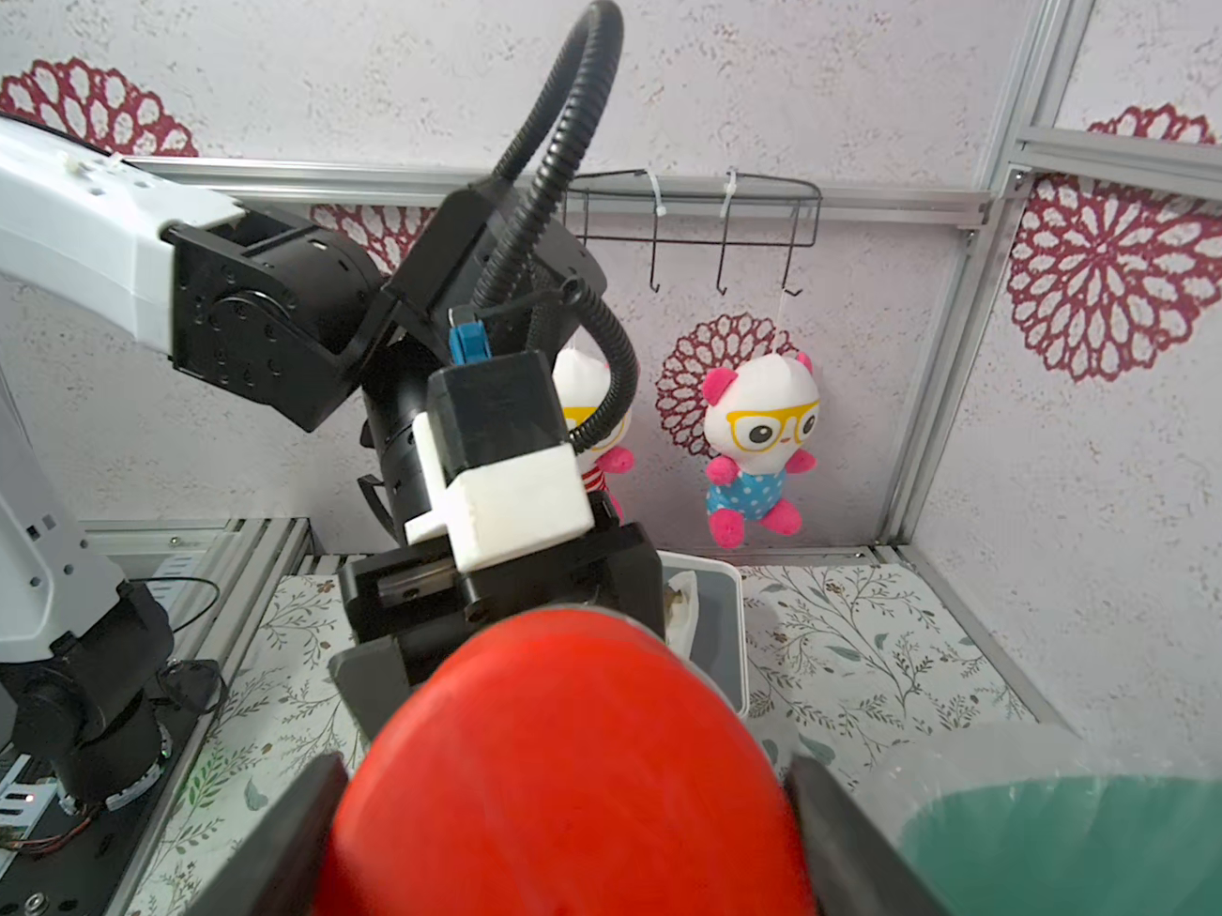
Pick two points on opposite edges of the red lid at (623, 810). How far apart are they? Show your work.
Real span ~ 5.9 cm
Edge pixels: (337, 810), (791, 810)
Span in the image = 791 - 337 = 454 px
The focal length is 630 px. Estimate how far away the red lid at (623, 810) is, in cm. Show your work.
Distance = focal length * real span / span in the image = 630 * 5.9 / 454 = 8.2 cm
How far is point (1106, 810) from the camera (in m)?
0.210
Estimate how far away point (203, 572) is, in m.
0.675
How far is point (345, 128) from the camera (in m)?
0.578
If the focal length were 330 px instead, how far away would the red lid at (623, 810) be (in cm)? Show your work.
Distance = focal length * real span / span in the image = 330 * 5.9 / 454 = 4.3 cm
